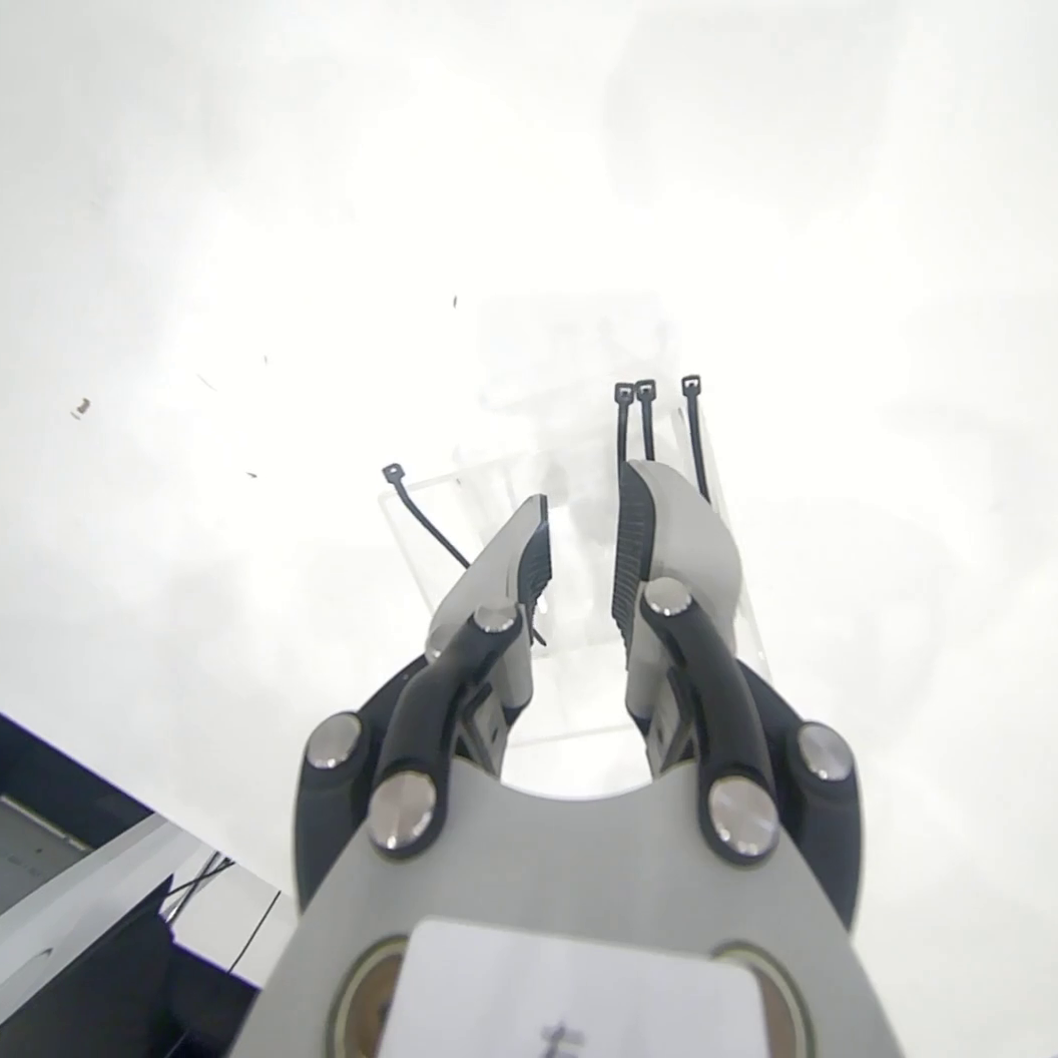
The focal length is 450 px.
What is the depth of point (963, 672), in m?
0.158
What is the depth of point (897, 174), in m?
0.123
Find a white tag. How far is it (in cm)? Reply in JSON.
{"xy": [473, 990], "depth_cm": 4.2}
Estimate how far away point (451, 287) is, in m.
0.147
